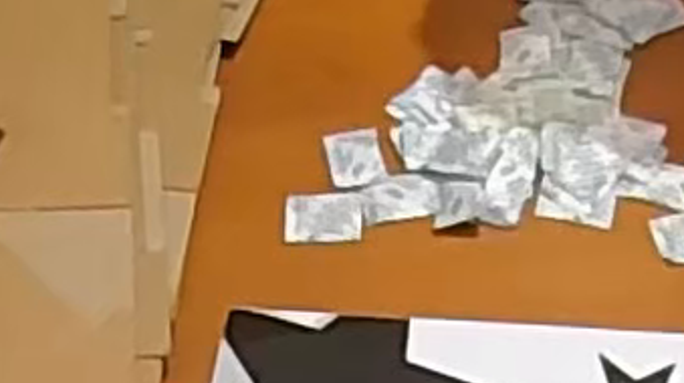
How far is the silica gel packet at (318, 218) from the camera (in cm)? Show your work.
Edges: (283, 218), (363, 218)
Physical size: about 4.2 cm
Size in the image = 363 - 283 = 80 px
Focal length: about 1370 px
Distance = focal length * physical size / size in the image = 1370 * 4.2 / 80 = 71.9 cm
